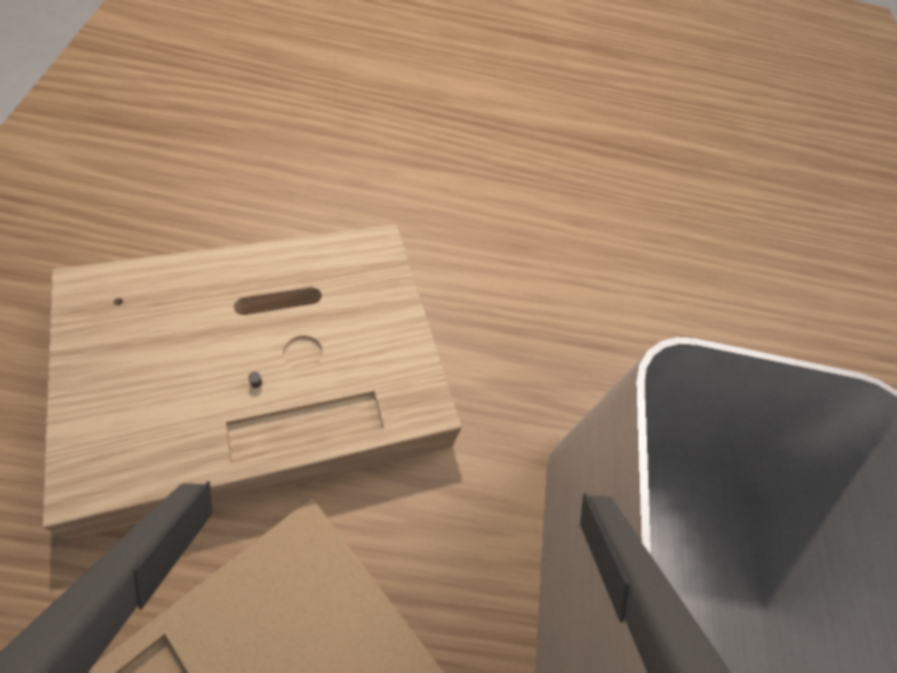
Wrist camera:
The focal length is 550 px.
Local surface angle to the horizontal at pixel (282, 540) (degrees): 0
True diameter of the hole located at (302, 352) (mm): 20
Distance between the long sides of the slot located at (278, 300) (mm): 11
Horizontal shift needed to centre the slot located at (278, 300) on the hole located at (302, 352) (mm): 33
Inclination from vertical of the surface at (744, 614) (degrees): 90
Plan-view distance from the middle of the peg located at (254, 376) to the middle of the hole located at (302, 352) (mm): 27
